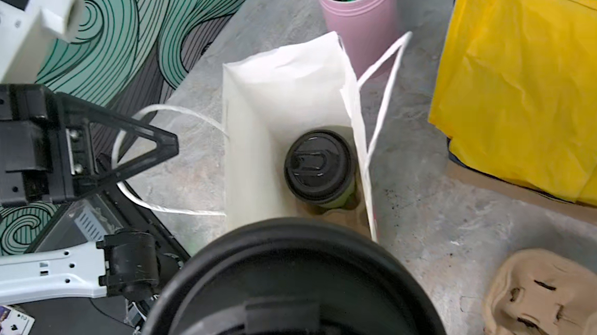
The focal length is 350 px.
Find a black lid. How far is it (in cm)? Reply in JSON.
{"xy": [318, 158], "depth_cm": 41.9}
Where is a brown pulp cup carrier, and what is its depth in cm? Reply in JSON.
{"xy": [547, 303], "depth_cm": 40.6}
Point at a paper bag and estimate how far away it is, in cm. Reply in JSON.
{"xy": [290, 91], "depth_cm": 37.4}
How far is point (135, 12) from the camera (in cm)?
62.6
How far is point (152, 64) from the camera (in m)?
0.704
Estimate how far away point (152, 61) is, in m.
0.700
